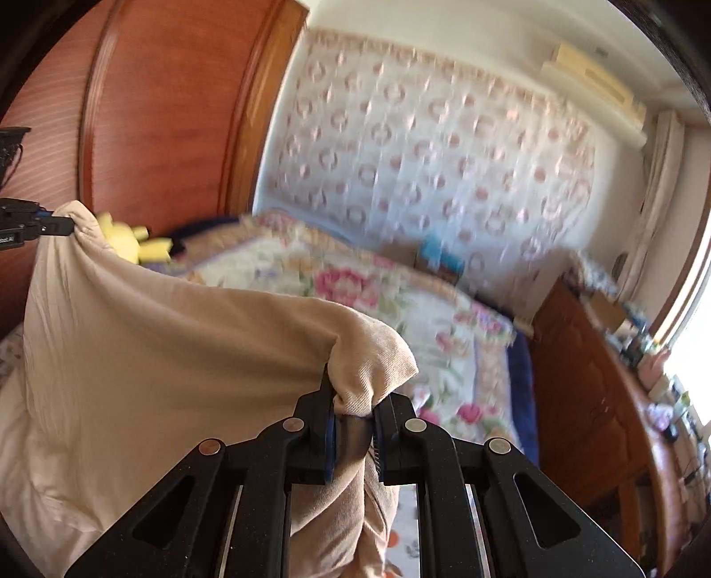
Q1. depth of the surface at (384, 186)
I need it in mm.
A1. Around 1821 millimeters.

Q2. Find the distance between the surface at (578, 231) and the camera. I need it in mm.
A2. Around 1420 millimeters.

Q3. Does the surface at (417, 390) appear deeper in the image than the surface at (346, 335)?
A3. Yes.

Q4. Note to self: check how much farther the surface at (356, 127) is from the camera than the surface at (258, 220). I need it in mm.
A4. Around 506 millimeters.

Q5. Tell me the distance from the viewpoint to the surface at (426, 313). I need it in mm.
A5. Around 1033 millimeters.

